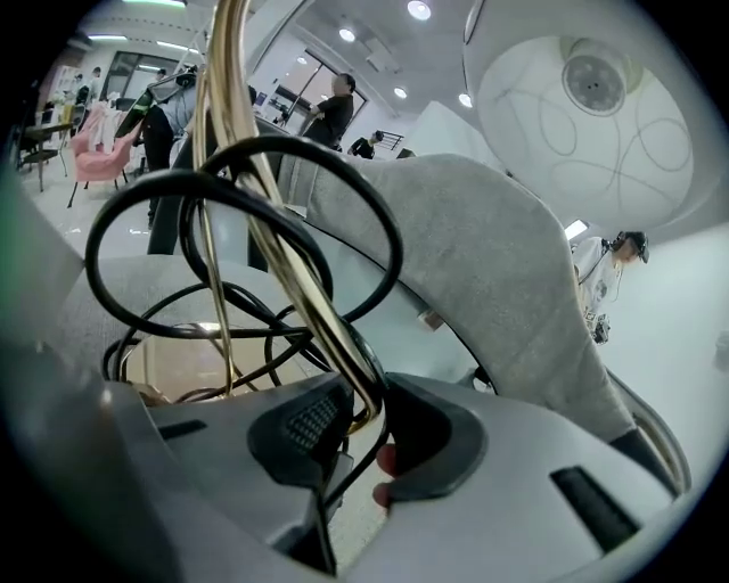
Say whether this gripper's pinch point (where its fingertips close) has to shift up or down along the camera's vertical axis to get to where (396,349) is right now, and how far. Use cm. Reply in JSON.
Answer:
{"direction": "down", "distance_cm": 35.5}

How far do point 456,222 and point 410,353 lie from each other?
1.07 metres

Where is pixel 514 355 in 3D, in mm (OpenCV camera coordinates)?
(180, 83, 171)

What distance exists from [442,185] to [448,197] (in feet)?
0.08

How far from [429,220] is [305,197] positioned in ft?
0.63

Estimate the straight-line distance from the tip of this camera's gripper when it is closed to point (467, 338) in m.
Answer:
0.19

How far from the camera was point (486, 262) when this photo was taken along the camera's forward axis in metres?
0.22

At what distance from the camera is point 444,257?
0.25 m

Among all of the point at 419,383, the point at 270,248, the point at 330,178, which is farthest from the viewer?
the point at 330,178

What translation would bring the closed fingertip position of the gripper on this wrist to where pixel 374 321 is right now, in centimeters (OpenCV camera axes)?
(4.0, 19.1, 118.8)

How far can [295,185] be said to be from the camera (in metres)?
0.21

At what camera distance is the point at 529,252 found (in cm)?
18.9

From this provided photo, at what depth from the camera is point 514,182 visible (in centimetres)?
21.4

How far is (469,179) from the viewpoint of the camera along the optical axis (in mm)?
230

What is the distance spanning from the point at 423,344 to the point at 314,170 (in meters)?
1.32

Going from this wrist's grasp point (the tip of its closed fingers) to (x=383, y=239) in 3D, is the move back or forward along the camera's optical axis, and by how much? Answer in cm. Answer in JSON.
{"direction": "forward", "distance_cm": 17.1}

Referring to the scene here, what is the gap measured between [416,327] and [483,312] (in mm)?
1262

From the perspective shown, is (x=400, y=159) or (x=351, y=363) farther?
(x=400, y=159)

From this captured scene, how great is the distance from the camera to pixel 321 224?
0.26m

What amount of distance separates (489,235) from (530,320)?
5.16 inches

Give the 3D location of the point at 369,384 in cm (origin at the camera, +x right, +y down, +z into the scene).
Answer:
(0.0, 5.3, 8.9)

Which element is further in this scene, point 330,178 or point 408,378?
point 330,178

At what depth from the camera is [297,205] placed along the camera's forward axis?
0.770 feet

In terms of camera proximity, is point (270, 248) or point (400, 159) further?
point (400, 159)

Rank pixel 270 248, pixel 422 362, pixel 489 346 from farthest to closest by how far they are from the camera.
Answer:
pixel 422 362
pixel 489 346
pixel 270 248

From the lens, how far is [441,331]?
1532 mm

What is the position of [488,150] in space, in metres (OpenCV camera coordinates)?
(2.249, -2.647, 2.367)
